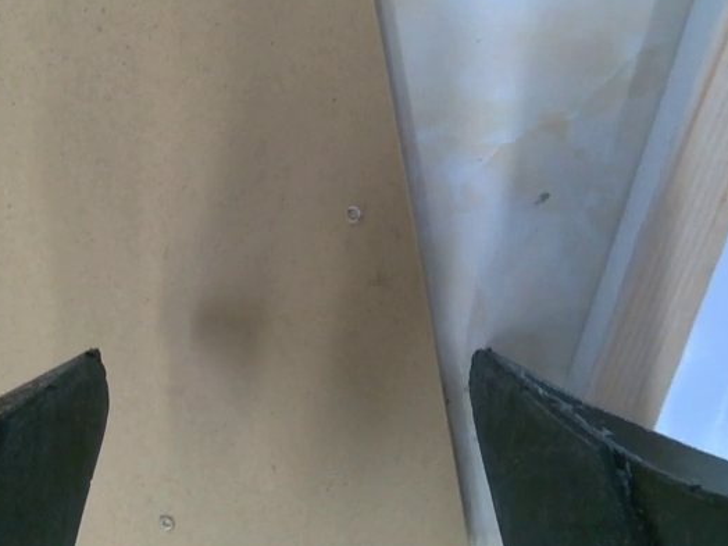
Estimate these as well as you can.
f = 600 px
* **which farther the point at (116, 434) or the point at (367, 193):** the point at (116, 434)
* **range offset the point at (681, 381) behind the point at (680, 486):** 7.0 cm
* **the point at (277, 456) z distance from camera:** 16.9 cm
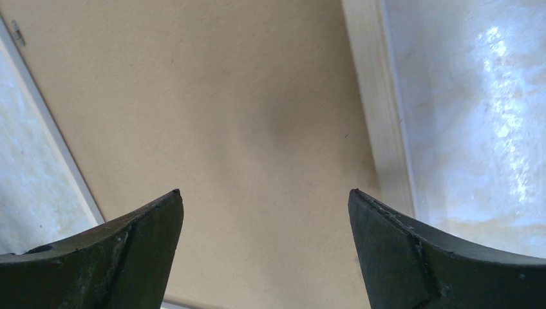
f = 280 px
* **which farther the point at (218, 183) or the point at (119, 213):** the point at (119, 213)
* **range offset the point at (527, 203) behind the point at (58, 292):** 7.4 cm
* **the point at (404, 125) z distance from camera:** 14.7 cm
